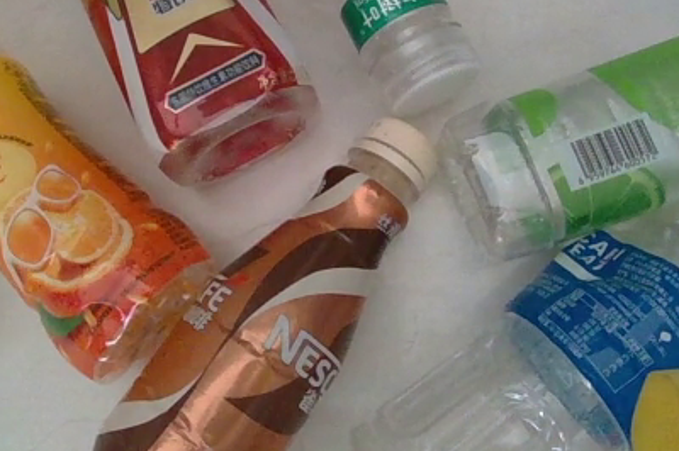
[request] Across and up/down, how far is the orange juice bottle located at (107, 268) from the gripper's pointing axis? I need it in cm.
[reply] left: 6.6 cm; down: 6.1 cm
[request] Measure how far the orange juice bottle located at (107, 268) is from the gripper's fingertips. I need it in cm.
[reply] 14.7 cm
